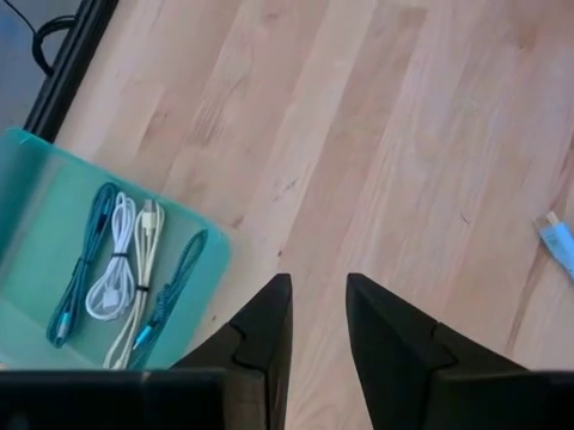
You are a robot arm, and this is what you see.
The sideways correction needed to align the end effector with the teal bin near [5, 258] is 31.8 centimetres left.
For the fingertips to be even with the teal bin, the arm must advance 28.9 centimetres.
